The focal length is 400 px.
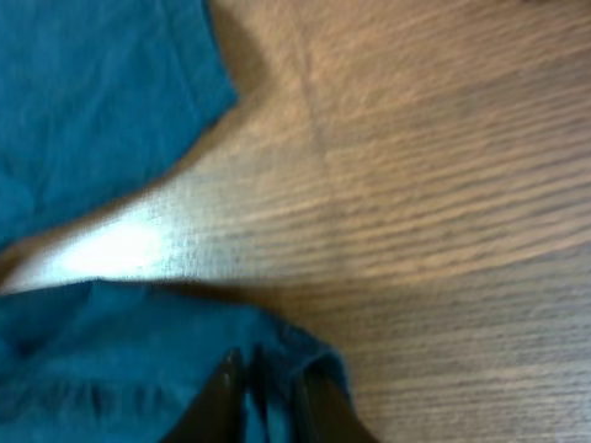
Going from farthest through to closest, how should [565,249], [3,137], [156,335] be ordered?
[3,137]
[156,335]
[565,249]

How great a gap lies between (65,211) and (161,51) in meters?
0.071

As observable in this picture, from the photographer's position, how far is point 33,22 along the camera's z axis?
152 mm

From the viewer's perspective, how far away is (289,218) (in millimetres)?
128

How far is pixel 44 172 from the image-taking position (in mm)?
152

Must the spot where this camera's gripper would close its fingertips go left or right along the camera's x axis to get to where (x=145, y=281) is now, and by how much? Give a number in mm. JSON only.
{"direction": "left", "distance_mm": 49}

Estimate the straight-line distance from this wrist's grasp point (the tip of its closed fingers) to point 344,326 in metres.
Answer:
0.035

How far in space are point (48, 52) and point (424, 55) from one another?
13.9 cm

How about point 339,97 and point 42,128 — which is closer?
point 339,97

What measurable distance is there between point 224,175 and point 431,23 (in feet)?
0.256

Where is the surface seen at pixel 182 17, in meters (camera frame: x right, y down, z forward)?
(-0.039, -0.071, 0.136)

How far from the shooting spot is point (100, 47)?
14.4 cm

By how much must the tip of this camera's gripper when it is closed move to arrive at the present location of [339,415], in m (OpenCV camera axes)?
(0.012, -0.004, -0.033)

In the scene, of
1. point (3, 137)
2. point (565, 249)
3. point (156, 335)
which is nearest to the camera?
point (565, 249)

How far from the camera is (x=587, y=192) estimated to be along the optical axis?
109 mm

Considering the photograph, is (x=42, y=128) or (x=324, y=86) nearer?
(x=324, y=86)

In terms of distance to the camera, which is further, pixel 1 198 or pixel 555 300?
pixel 1 198

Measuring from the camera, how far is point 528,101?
0.369 feet

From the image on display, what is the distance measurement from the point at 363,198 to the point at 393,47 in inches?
1.82

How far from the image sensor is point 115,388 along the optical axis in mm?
144

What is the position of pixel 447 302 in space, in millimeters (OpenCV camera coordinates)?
(44, 23, 117)

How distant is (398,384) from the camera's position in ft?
0.394

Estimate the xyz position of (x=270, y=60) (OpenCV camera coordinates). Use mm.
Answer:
(-8, -52, 130)

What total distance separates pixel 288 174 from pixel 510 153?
0.209 feet

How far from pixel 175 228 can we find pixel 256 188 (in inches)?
1.29

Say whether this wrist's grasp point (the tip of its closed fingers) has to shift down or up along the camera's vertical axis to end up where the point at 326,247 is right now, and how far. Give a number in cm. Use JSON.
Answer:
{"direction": "up", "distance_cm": 2.6}

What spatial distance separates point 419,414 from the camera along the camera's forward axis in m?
0.119
